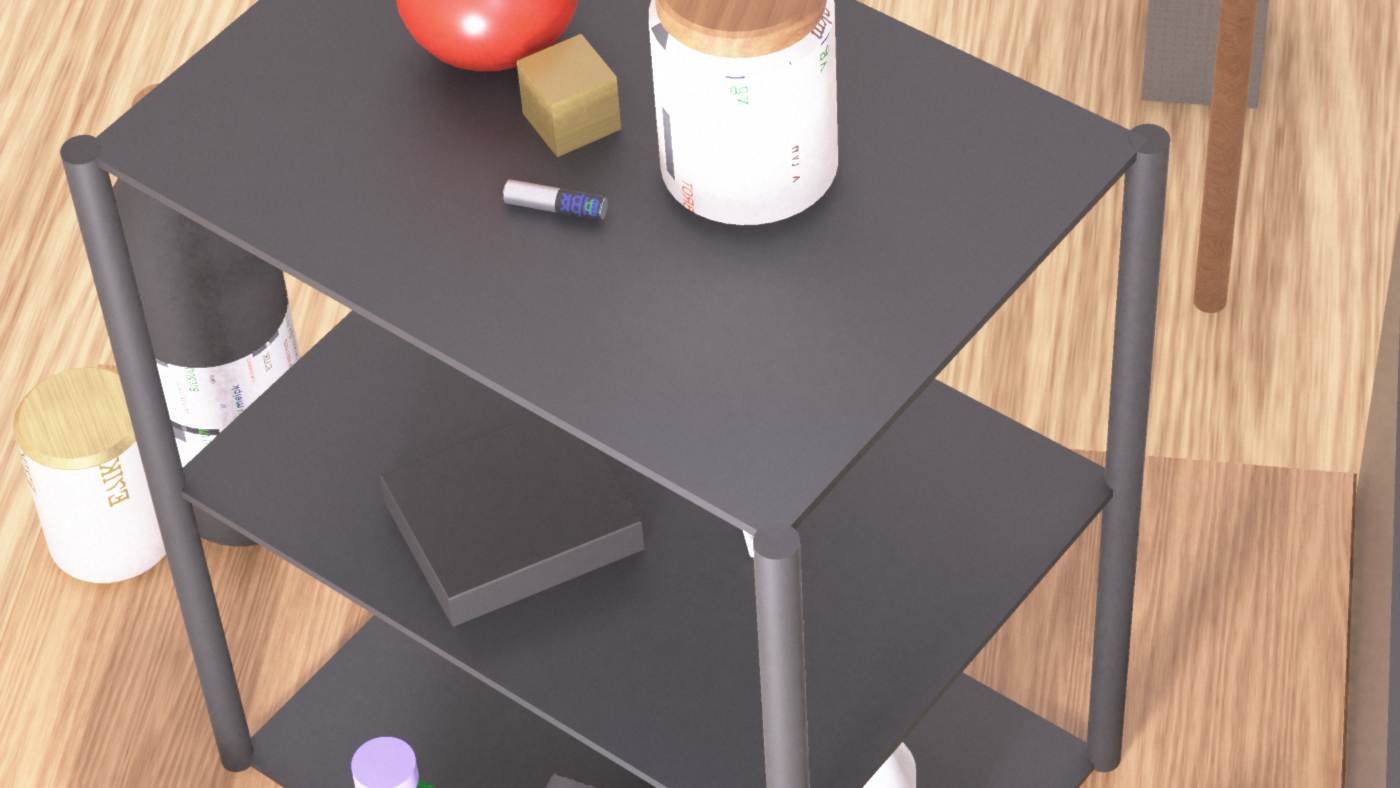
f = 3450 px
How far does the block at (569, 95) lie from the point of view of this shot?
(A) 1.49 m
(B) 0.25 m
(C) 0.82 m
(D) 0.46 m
A
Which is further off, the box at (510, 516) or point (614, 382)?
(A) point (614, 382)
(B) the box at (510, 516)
B
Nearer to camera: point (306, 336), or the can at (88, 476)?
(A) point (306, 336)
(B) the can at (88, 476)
B
